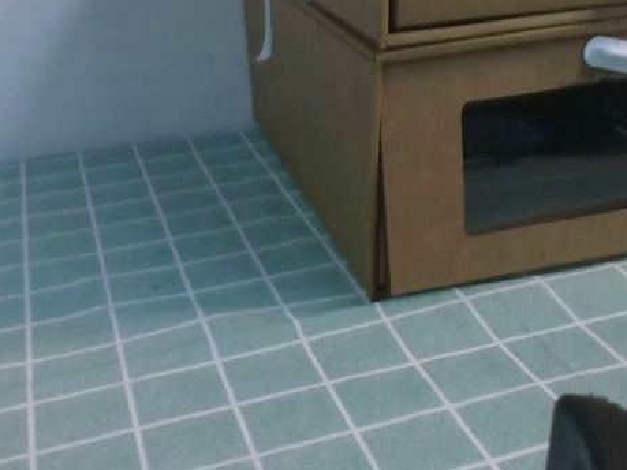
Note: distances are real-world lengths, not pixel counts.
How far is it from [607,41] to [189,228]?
0.298 m

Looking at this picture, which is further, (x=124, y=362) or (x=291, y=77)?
(x=291, y=77)

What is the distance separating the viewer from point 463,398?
0.405 metres

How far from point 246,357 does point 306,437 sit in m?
0.074

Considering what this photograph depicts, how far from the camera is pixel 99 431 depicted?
39.5cm

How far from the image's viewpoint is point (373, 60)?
0.424 meters

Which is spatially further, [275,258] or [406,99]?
[275,258]

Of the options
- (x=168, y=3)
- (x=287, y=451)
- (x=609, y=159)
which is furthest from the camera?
(x=168, y=3)

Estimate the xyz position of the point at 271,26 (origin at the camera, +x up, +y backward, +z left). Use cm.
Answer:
(15.8, -64.0, 3.2)

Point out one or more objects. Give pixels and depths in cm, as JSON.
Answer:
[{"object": "pale wall", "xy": [43, 40], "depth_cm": 69.8}]

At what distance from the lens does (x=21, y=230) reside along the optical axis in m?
0.601

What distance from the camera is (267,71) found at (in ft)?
2.246

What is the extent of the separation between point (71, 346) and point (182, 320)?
6.4 cm

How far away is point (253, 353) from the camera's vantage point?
0.447 meters

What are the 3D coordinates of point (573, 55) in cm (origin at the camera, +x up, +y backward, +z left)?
(9.3, -44.3, -13.5)

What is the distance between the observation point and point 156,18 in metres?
0.720

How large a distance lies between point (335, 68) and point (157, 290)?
0.173 m

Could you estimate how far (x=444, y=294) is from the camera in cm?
48.9
